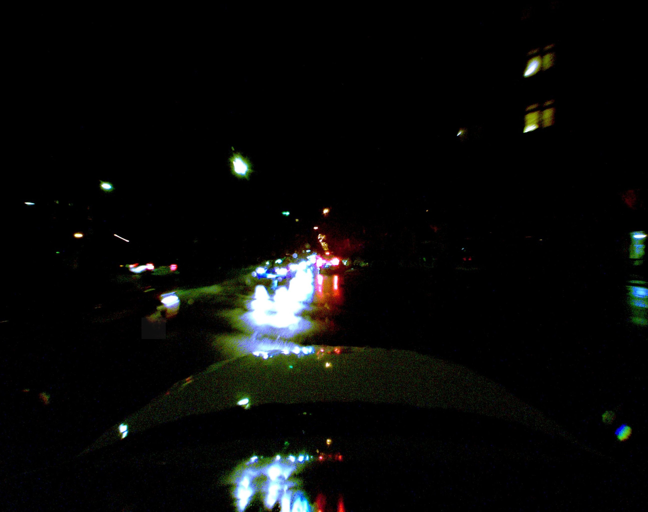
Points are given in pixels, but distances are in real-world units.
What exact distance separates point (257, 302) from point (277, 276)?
20.0 ft

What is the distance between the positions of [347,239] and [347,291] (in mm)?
17463

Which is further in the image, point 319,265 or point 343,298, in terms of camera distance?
point 319,265

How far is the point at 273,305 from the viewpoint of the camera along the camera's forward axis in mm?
7233

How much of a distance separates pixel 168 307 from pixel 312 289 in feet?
20.4

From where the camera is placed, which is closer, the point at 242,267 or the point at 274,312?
the point at 274,312

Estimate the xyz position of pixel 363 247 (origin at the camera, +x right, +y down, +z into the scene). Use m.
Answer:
(8.51, -1.65, 58.61)

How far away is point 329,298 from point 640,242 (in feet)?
75.8

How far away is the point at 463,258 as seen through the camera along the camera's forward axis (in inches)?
685

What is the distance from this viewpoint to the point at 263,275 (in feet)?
45.0

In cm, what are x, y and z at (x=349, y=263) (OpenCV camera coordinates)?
(264, 113, 3119)

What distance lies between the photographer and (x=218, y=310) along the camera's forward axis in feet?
22.1

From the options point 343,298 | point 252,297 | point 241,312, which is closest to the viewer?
point 241,312

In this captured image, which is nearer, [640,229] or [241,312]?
[241,312]

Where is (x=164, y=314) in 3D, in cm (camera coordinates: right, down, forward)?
(-337, 123, 499)

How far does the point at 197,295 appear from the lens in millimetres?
9259

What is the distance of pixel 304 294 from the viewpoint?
30.6 feet

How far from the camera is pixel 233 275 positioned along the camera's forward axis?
45.0 meters

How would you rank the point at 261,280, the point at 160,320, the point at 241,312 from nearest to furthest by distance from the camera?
the point at 160,320 → the point at 241,312 → the point at 261,280

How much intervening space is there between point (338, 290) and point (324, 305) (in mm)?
3346

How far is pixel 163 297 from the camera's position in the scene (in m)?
4.90

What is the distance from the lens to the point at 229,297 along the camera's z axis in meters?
8.76

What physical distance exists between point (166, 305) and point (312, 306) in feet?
11.5
